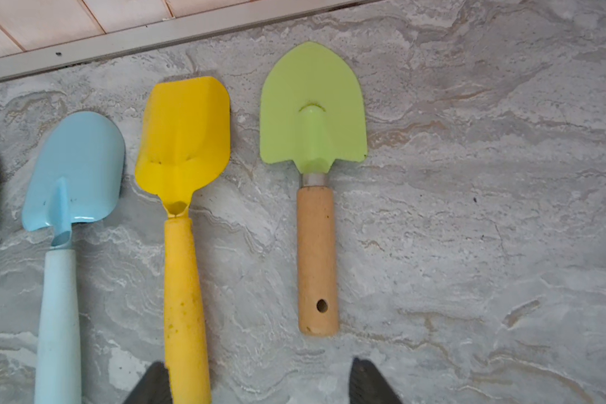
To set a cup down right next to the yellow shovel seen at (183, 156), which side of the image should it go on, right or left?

left

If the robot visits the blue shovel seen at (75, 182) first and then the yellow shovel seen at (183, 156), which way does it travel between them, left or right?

right

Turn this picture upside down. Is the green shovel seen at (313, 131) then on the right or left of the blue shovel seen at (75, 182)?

left

